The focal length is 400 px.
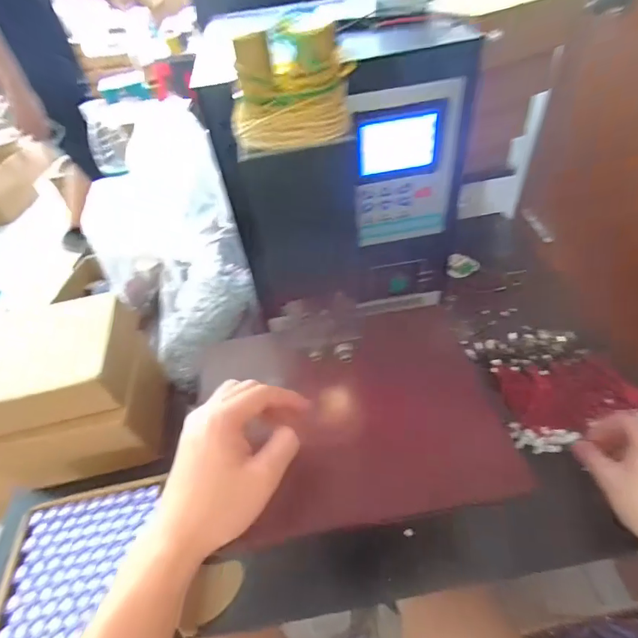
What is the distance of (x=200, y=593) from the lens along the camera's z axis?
1.251 feet

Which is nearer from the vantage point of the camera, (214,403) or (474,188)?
(214,403)

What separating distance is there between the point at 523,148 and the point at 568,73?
219 mm

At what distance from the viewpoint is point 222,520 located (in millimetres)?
261

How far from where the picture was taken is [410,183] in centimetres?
38.7

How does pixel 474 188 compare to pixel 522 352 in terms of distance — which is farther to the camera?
pixel 474 188

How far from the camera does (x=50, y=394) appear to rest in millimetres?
386

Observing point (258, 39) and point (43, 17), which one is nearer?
point (258, 39)

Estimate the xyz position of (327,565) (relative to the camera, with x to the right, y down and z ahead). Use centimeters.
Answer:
(0.9, 25.1, 40.6)

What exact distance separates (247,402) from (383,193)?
0.243m

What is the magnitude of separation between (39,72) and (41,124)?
0.239m

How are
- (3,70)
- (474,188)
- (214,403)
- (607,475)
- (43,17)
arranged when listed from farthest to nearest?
(43,17)
(3,70)
(474,188)
(607,475)
(214,403)

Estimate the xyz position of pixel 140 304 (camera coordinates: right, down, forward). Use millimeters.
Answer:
(-261, -21, 581)

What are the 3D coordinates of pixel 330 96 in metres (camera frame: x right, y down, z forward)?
(0.006, -0.125, 0.224)

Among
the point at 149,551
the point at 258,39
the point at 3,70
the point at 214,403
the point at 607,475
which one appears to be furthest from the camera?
the point at 3,70

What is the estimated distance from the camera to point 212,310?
1.569ft

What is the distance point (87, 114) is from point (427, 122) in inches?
24.22

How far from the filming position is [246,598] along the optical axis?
389 mm

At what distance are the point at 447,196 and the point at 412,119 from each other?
0.085 meters

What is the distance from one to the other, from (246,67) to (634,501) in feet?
1.490

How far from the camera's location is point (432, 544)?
0.402m

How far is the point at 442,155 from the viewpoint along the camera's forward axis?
37.1 centimetres

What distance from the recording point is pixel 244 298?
0.508 m
